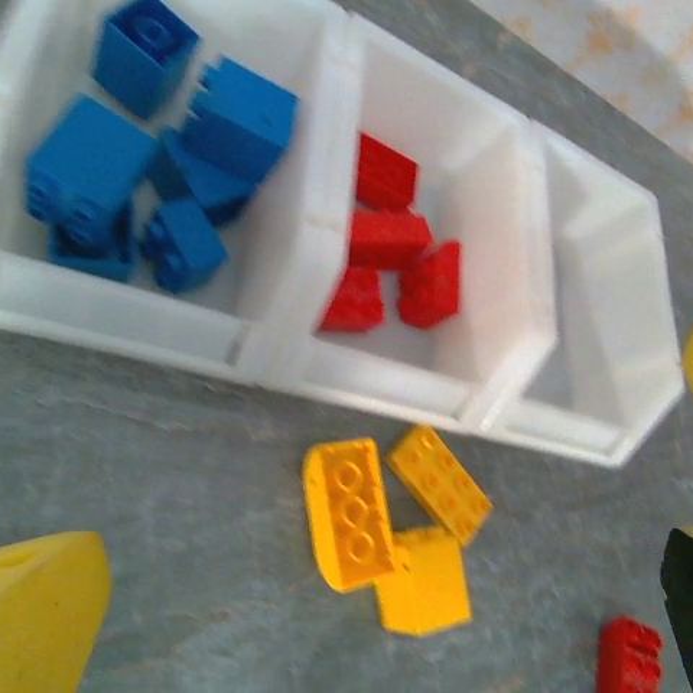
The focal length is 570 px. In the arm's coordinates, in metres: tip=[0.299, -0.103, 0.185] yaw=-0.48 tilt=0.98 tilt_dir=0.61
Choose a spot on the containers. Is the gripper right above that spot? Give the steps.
Containers: at (123, 322)
Spot straight below the gripper: (145, 565)
Error right in the image ≈ -0.028 m
Error up in the image ≈ 0.087 m
Image right, in the arm's axes = (cos(yaw), sin(yaw)) = (cos(-0.48), sin(-0.48)) = (0.887, -0.462)
Image up, in the arm's axes = (-sin(yaw), cos(yaw)) = (0.462, 0.887)
Move = error right * image right + error up * image up = -0.028 * (0.887, -0.462) + 0.087 * (0.462, 0.887) = (0.015, 0.090) m
New position = tip + move = (0.299, -0.103) + (0.015, 0.090) = (0.314, -0.013) m
Length of the move = sqrt(0.015^2 + 0.090^2) = 0.091 m
Lined up (within 0.02 m)? 0.091 >= 0.02, so no
